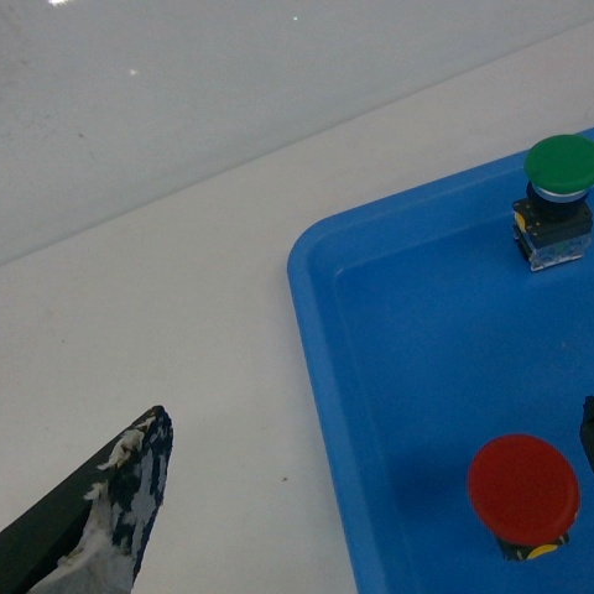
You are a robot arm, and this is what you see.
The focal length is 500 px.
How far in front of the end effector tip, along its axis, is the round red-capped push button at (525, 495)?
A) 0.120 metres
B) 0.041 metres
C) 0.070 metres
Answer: B
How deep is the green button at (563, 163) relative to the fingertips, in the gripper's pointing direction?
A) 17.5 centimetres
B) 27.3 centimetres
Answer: A
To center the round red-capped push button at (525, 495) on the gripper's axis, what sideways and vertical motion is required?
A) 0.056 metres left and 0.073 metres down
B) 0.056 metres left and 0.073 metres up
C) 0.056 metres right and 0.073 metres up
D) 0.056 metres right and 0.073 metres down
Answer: D
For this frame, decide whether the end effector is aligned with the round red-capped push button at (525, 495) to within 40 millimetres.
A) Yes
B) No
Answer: B
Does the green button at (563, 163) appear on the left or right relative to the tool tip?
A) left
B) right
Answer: B
